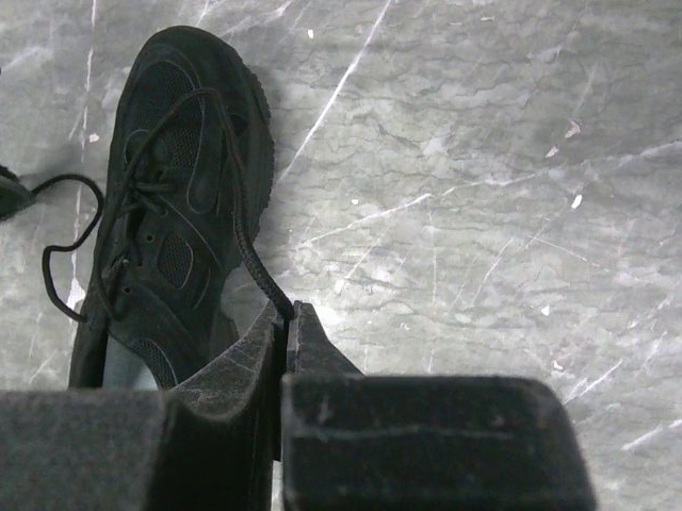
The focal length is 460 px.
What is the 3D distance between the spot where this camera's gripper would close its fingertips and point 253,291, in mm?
186

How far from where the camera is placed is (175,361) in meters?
0.25

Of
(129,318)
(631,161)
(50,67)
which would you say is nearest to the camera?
(129,318)

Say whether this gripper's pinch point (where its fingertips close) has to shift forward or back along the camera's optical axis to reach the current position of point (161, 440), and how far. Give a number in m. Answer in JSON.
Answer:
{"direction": "back", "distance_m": 0.117}

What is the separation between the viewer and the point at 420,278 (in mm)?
302

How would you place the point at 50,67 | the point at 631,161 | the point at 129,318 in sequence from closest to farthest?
the point at 129,318
the point at 631,161
the point at 50,67

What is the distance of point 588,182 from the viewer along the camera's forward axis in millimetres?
272

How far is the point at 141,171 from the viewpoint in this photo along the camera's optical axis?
0.25 m

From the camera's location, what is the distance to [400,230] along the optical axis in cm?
29.9

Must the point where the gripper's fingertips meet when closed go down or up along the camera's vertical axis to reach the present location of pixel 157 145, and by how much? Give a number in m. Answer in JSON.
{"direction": "up", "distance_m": 0.079}

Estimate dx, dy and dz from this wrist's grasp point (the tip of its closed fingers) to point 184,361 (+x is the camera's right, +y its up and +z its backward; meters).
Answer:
(-0.074, -0.042, -0.109)

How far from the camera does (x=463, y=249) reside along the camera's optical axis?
29.3 cm

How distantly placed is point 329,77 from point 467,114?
8.7cm

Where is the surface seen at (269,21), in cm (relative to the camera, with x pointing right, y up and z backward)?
(-4.6, 14.9, -29.1)

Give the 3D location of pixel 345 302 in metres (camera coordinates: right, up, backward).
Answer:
(0.003, -0.032, -0.315)

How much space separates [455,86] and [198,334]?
211 mm

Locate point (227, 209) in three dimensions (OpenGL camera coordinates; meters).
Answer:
(-0.067, 0.027, -0.270)

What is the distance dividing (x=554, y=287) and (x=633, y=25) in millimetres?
148

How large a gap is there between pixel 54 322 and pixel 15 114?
0.556 ft

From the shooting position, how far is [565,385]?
0.29 meters

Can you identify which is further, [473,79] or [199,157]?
[473,79]

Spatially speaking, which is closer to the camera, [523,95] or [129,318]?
[129,318]

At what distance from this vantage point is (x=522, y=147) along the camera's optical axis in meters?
0.28

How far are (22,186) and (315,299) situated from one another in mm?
241

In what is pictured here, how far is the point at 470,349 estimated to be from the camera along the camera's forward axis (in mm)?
303

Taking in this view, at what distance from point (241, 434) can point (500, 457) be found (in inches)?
1.05

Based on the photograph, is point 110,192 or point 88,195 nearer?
point 110,192
